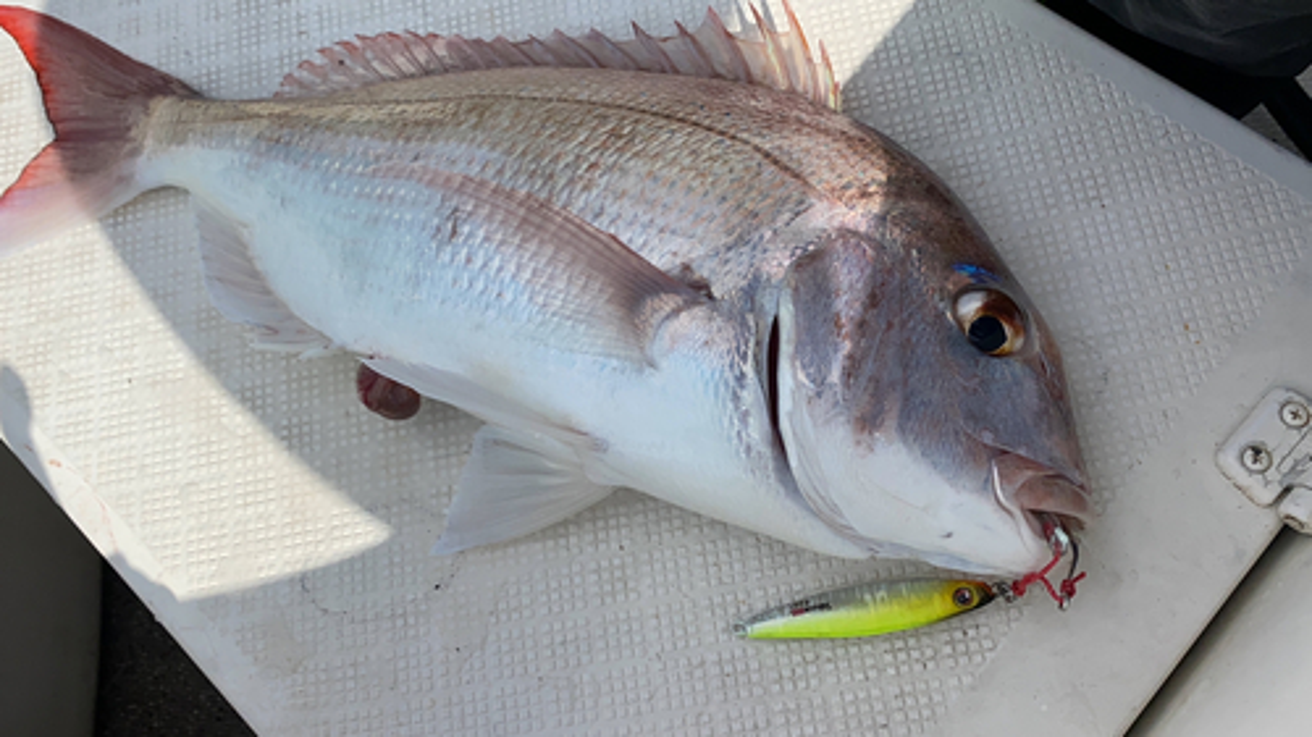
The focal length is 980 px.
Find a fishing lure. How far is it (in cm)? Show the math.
Pixel: (903, 601)
Endpoints: (736, 633), (1077, 565)
Span in pixels = √((1077 - 736)² + (633 - 565)²) = 348 px
Actual span ≈ 13.0 cm
Depth = focal length × actual span / span in pixels = 980 × 13.0 / 348 = 36.6 cm
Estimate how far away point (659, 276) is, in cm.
31.6
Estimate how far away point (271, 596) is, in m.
0.403
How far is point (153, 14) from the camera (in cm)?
49.0
